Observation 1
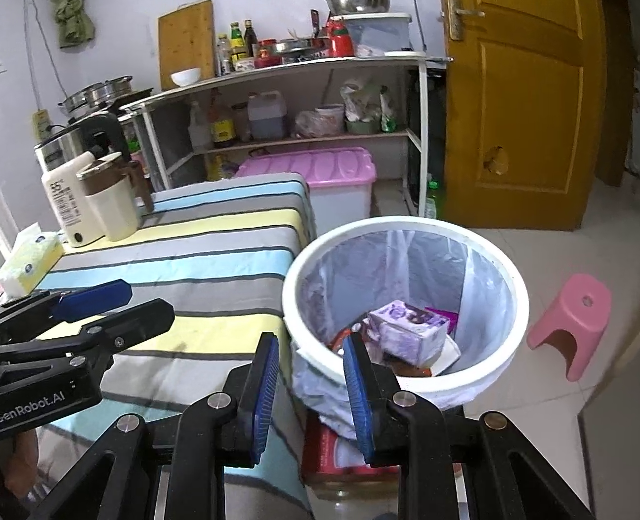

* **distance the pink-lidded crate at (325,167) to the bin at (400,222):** 766 mm
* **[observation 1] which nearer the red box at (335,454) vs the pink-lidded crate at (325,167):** the red box
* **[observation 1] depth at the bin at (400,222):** 374 mm
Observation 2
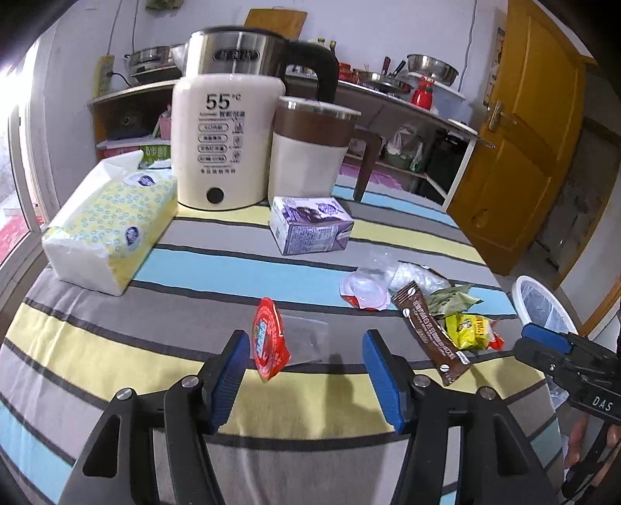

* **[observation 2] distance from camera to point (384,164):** 1077 mm
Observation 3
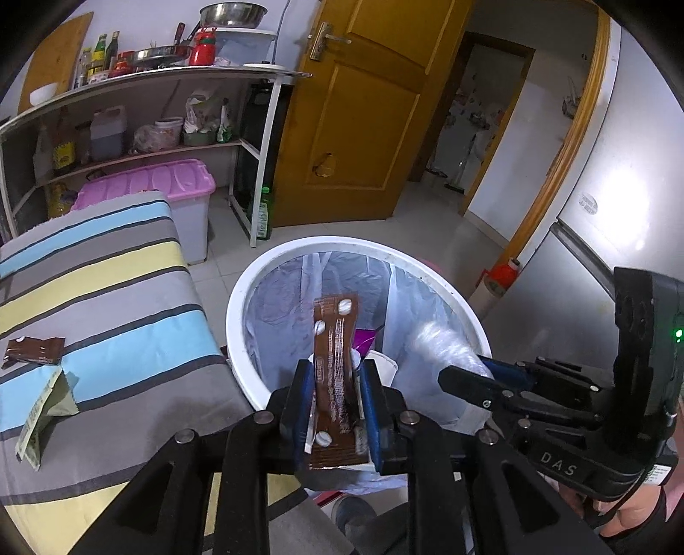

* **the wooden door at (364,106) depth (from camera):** 946 mm
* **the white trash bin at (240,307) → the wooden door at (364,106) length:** 1165 mm
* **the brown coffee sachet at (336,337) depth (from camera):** 132 mm
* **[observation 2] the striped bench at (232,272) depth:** 198 mm
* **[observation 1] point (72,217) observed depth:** 412 mm
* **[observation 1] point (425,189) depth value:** 1042 mm
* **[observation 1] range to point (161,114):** 1031 mm
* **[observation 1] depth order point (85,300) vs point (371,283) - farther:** point (371,283)
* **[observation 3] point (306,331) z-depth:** 327 mm
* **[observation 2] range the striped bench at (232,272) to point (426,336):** 172 mm
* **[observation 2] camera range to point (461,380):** 154 mm
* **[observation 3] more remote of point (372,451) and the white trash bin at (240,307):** the white trash bin at (240,307)
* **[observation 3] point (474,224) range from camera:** 2230 mm
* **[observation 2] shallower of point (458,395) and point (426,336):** point (458,395)
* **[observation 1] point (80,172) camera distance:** 371 mm
